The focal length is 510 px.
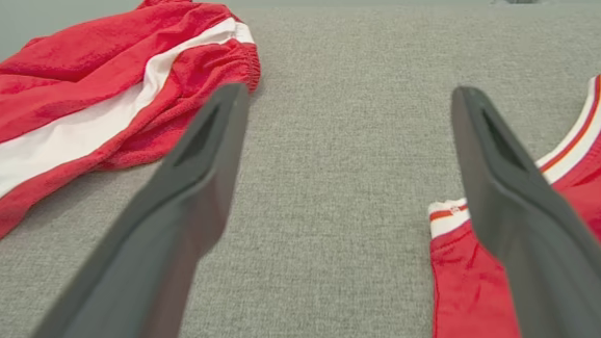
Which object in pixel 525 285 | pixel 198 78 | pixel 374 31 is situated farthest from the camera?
pixel 374 31

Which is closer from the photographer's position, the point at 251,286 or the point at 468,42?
the point at 251,286

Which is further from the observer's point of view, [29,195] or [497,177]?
[29,195]

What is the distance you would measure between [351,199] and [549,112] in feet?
0.477

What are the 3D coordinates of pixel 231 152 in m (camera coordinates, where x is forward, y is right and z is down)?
(0.093, -0.012, -0.003)

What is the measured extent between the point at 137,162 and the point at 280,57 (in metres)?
0.142

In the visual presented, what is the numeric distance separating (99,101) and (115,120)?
18 mm

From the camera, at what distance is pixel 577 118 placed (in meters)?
0.311

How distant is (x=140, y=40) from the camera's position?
0.361m

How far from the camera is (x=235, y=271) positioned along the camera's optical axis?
0.853 feet

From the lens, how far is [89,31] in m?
0.365

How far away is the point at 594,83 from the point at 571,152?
5.2cm

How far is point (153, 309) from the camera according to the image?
0.069 meters

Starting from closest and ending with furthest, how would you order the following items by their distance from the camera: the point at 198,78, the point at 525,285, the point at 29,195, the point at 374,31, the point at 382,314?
1. the point at 525,285
2. the point at 382,314
3. the point at 29,195
4. the point at 198,78
5. the point at 374,31

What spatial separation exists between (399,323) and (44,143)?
22.6 centimetres

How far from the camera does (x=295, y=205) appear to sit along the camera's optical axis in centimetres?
28.4

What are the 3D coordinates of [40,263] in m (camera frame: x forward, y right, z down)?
(0.278, -0.134, 0.047)

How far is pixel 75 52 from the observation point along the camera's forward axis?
0.360 meters

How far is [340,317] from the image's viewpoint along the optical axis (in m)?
0.240

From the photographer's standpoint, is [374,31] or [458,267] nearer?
[458,267]

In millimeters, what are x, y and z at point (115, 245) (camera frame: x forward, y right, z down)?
(73, -25, 10)

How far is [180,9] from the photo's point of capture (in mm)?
373

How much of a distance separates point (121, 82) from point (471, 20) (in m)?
0.297
